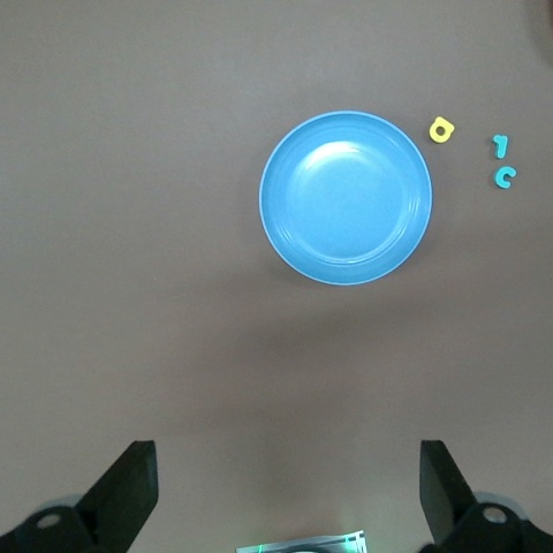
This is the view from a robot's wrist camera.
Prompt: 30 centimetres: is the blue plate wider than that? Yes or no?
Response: No.

